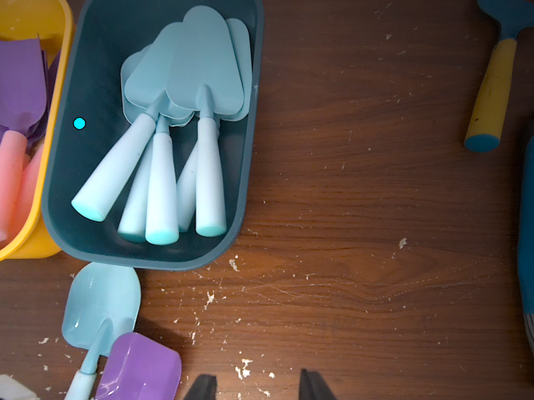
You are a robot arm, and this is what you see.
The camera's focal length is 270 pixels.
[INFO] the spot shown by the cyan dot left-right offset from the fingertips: 15.1 centimetres to the left
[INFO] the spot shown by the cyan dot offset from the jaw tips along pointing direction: 18.5 centimetres
